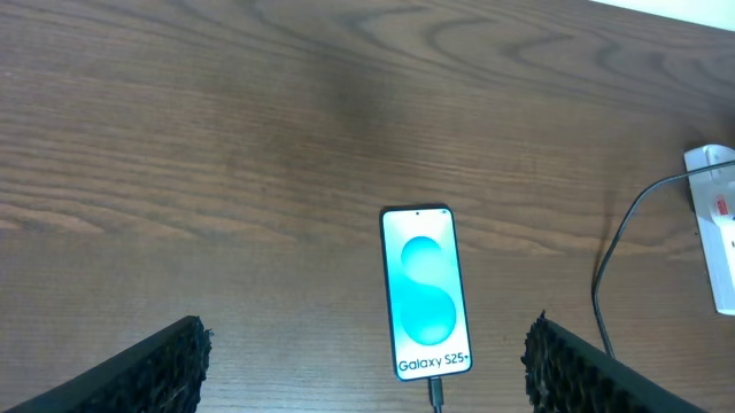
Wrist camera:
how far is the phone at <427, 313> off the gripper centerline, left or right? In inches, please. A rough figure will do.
Seen from the wrist camera, the phone at <427, 313> is offset from the fingertips by 2 inches to the right.
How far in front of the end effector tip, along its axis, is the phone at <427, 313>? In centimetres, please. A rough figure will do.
Moving straight along its axis, the tool tip reaches the level of the phone at <427, 313> after 20 centimetres.
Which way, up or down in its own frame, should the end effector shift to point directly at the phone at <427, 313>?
In gripper coordinates, the vertical direction toward the phone at <427, 313> is down.
